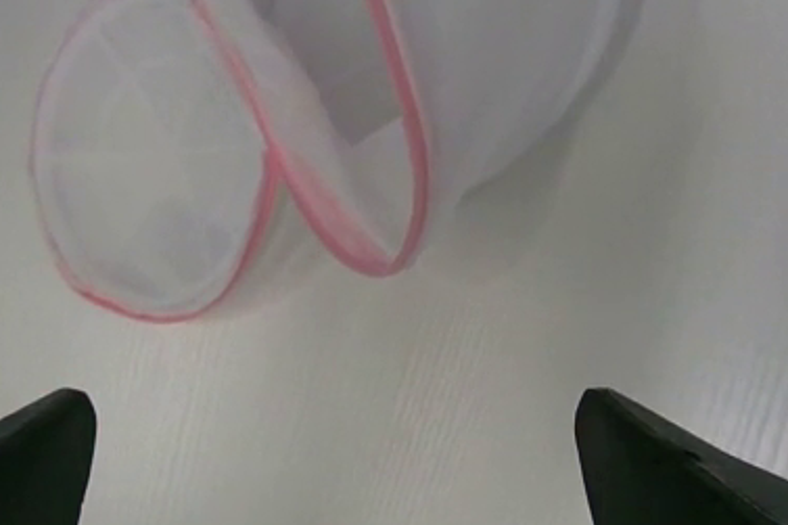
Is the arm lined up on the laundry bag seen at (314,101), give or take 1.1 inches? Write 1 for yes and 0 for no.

0

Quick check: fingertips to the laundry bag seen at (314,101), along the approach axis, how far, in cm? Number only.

17.2

